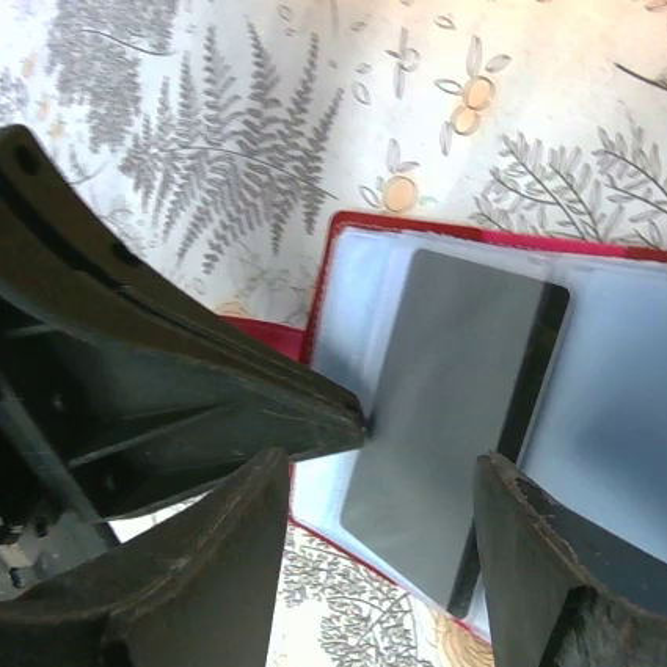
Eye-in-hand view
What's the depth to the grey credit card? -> 17.1 cm
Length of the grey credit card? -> 8.5 cm
